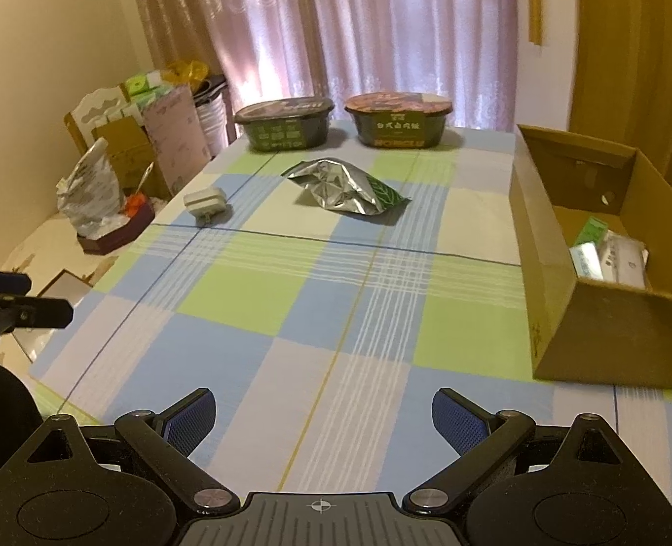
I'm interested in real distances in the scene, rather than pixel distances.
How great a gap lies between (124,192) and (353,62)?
3.653ft

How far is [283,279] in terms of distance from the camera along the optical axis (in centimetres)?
45.7

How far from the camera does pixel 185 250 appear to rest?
1.739 feet

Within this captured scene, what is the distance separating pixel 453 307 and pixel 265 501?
0.367 metres

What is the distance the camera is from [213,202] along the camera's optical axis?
0.547 metres

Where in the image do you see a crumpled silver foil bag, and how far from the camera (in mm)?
(344, 187), 528 mm

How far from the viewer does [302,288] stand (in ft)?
1.445

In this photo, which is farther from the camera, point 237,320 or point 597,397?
point 237,320

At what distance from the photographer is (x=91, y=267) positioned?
1016 millimetres

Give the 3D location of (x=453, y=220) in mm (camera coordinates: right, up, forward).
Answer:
(168, 77, 510)

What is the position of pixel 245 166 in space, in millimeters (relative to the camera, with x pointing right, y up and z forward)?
(-180, 218, 714)

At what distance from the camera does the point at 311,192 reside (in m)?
0.558

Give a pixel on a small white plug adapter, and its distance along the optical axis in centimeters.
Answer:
(205, 202), 54.4 centimeters

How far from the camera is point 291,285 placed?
1.466 ft

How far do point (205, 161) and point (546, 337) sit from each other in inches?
62.54

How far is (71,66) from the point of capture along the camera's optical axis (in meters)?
1.306

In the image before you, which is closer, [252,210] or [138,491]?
[138,491]

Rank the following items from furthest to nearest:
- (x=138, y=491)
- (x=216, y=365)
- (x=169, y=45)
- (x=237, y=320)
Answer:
(x=169, y=45) → (x=237, y=320) → (x=216, y=365) → (x=138, y=491)

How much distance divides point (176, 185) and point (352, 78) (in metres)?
0.904

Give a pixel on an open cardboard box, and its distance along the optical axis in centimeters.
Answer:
(609, 328), 24.2 centimeters
